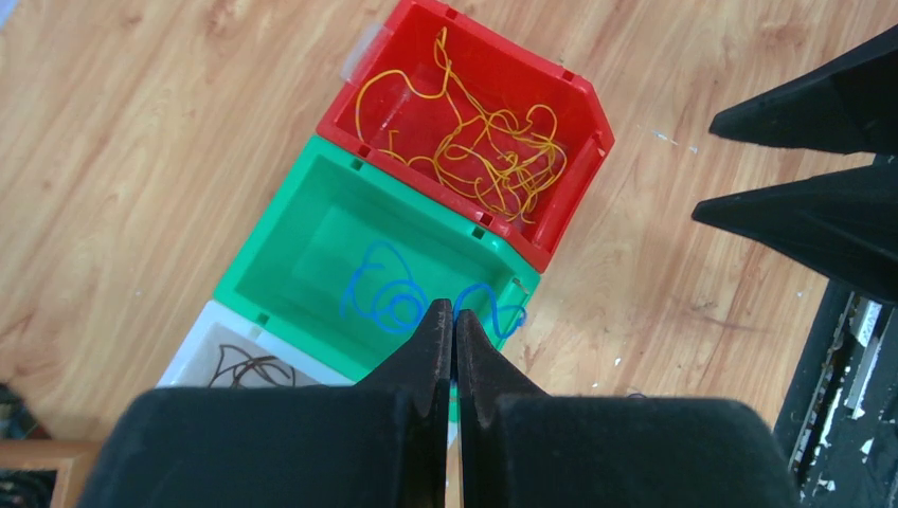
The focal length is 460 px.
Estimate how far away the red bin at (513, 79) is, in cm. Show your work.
Actual span: about 18.3 cm
Edge pixels: (364, 52), (585, 190)
Span in the image = sqrt((585 - 364)^2 + (190 - 52)^2) = 261 px
Depth = focal length * actual span / span in the image = 460 * 18.3 / 261 = 32.3 cm
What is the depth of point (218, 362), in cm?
30.4
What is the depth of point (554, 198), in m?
0.331
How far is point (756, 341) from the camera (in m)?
0.370
